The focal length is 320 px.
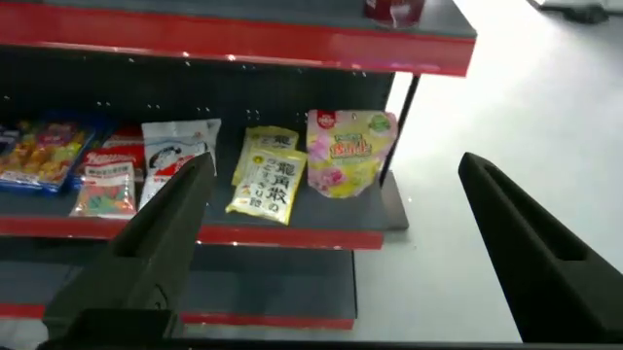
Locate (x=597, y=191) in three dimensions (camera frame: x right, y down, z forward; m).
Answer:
(1.398, 0.078, 1.547)

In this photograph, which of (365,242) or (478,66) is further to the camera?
(478,66)

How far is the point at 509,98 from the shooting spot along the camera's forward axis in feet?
6.394

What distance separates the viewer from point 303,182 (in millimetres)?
746

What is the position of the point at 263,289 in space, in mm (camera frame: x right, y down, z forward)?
(-143, 356, 996)

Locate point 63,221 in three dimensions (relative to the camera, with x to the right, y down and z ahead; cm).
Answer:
(-49.4, 9.3, 64.3)

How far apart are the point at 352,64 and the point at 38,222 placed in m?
0.694

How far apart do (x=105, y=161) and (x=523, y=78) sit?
2.411 m

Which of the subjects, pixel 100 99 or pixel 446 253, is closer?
pixel 100 99

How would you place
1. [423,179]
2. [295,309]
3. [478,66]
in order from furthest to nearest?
1. [478,66]
2. [423,179]
3. [295,309]

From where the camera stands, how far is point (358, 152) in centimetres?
63.7

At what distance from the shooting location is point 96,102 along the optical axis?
789 mm

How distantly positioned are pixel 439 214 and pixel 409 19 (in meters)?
1.148

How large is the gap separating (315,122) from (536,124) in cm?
178.6

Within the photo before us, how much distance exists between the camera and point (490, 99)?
192.7 cm

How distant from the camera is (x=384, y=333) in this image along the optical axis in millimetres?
1021

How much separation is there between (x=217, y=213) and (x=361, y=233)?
301 millimetres

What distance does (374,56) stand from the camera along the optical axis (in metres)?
0.349

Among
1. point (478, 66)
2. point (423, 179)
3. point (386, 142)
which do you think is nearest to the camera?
point (386, 142)

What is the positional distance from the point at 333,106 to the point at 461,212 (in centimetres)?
87.6

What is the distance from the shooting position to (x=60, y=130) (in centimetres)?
74.3

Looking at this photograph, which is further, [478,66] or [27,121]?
[478,66]

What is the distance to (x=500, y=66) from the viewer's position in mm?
2175
